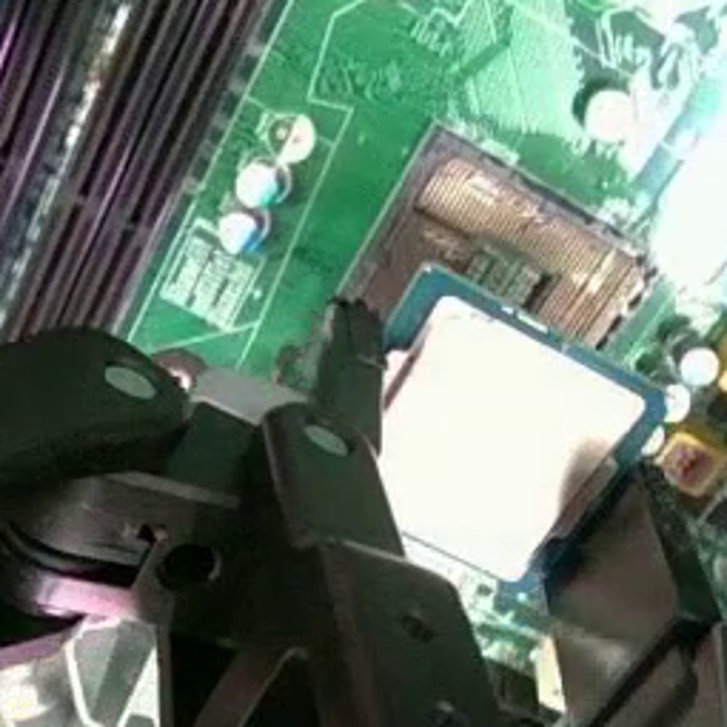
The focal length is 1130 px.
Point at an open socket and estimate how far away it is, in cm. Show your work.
Position in the image: (523, 226)
Edges: (388, 204), (611, 336)
Apparent size = √((611 − 388)² + (336 − 204)²) = 259 px
Real size ≈ 4.2 cm
Depth = focal length × real size / apparent size = 1130 × 4.2 / 259 = 18.3 cm
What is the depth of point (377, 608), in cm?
8.7
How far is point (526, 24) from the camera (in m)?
0.161
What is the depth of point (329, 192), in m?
0.174
